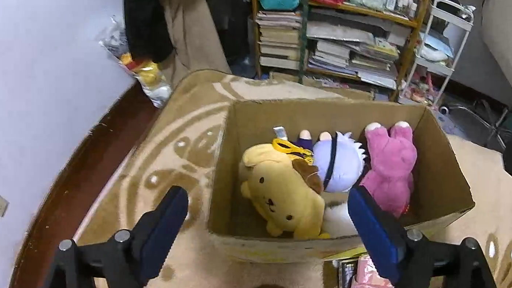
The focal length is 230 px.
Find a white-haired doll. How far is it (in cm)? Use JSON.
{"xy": [337, 162], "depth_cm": 24.5}
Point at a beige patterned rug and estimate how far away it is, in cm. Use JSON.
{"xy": [205, 283], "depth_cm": 20.7}
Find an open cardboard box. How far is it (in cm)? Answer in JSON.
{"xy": [451, 166], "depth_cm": 18.6}
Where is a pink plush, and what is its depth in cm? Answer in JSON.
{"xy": [388, 166], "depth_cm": 22.7}
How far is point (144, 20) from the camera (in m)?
0.68
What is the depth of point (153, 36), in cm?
75.4
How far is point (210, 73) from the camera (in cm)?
57.8
